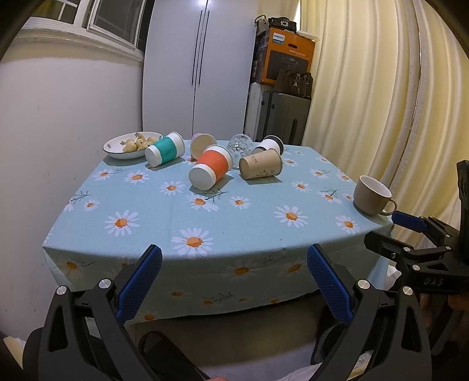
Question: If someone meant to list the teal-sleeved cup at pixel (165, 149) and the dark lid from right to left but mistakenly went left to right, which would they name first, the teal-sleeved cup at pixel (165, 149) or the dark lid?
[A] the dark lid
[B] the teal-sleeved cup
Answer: B

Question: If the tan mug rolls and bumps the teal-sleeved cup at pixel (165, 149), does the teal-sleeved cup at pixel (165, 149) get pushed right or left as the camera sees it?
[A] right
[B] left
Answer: B

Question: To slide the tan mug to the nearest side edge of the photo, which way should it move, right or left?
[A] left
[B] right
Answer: B

